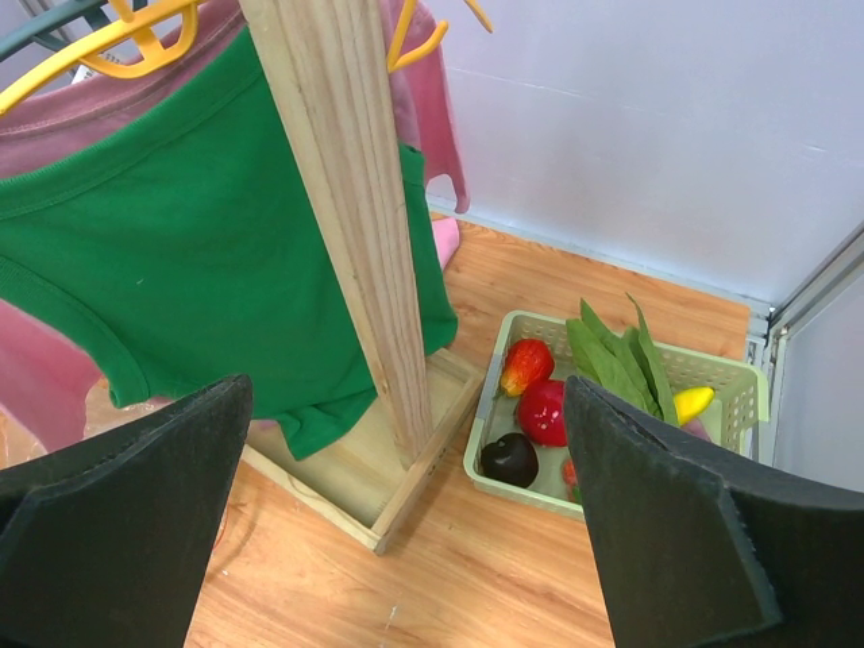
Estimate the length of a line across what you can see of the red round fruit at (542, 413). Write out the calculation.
Actual size ~ 7.1 cm
Edges: (542, 381), (542, 444)
Size in the image = 444 - 381 = 63 px
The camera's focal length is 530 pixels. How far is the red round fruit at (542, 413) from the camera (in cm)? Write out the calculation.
Depth = focal length * actual size / size in the image = 530 * 7.1 / 63 = 59.7 cm
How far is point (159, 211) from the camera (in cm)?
31.5
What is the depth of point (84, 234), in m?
0.307
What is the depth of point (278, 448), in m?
0.640
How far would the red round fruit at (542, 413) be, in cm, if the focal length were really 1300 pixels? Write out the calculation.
Depth = focal length * actual size / size in the image = 1300 * 7.1 / 63 = 146.5 cm
